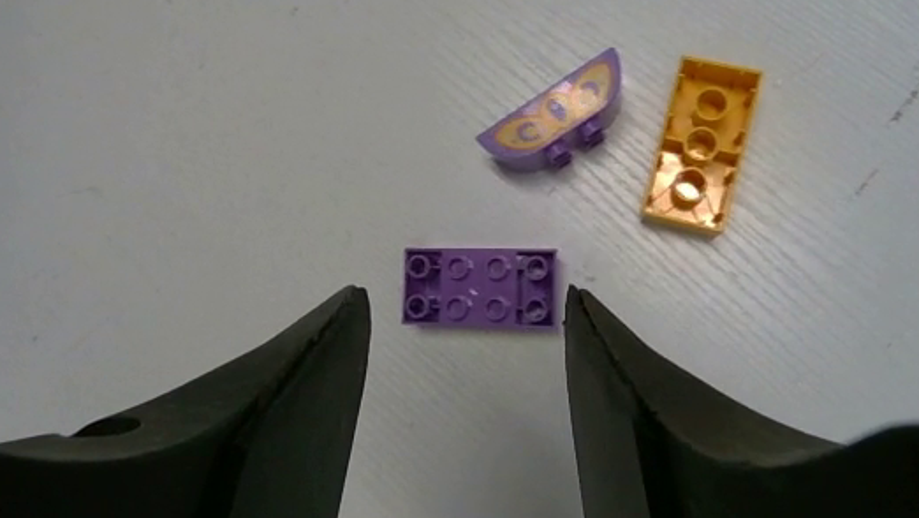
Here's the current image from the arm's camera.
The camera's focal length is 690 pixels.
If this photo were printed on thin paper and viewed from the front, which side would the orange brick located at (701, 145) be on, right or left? right
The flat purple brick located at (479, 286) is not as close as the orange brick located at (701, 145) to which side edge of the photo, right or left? right
